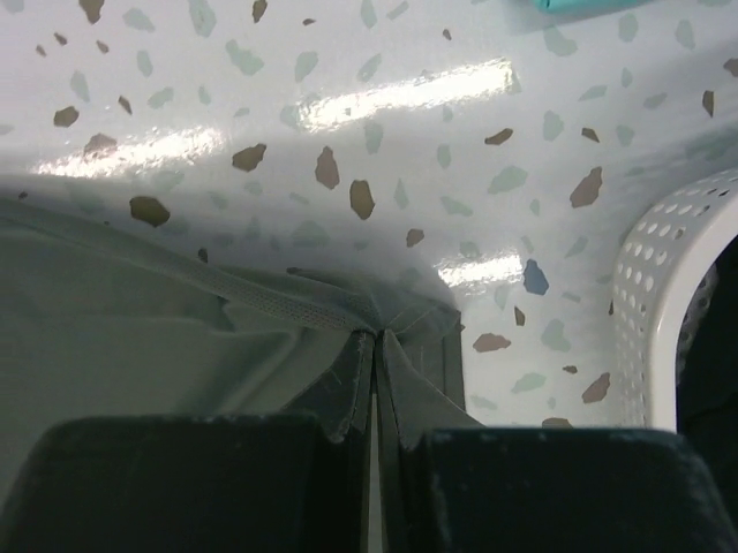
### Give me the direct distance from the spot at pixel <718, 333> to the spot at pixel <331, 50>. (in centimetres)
23.0

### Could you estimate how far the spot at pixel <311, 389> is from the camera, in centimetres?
9.3

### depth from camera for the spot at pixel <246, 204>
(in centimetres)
23.7

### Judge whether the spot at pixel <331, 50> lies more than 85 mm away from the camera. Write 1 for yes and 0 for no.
1

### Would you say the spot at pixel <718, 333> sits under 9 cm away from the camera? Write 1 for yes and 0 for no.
0

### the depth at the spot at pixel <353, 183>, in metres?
0.233

